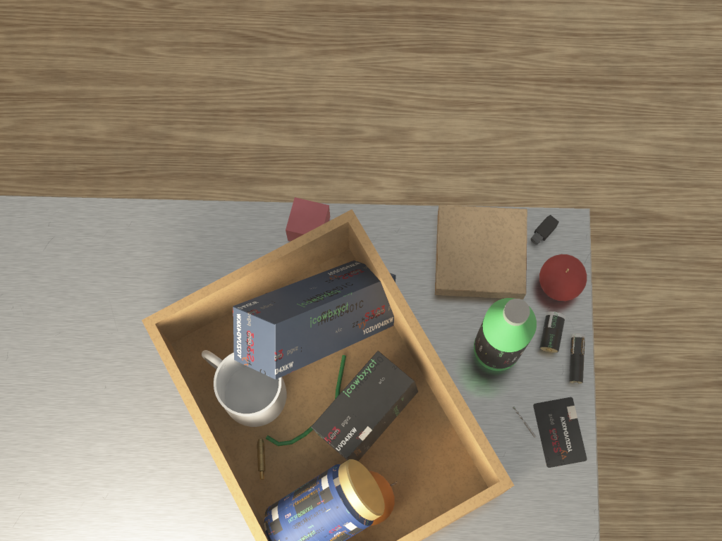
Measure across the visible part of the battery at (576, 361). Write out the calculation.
Actual span: about 6.7 cm
Endpoints: (576, 383), (578, 333)
Apparent span = sqrt((578 - 576)^2 + (383 - 333)^2) = 50 px
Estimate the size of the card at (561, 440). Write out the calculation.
Actual span: about 8.5 cm
Endpoints: (552, 400), (567, 464)
Apparent span = sqrt((567 - 552)^2 + (464 - 400)^2) = 66 px
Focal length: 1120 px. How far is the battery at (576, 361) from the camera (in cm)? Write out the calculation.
Depth = focal length * actual span / apparent span = 1120 * 6.7 / 50 = 150.1 cm
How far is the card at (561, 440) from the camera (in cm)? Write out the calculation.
Depth = focal length * actual span / apparent span = 1120 * 8.5 / 66 = 144.2 cm
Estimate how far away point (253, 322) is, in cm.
131.7
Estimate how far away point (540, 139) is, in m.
2.43
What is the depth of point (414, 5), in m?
2.52
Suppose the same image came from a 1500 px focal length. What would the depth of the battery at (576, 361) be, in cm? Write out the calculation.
Depth = focal length * actual span / apparent span = 1500 * 6.7 / 50 = 201.0 cm
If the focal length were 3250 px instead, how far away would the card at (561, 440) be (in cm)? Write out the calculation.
Depth = focal length * actual span / apparent span = 3250 * 8.5 / 66 = 418.6 cm
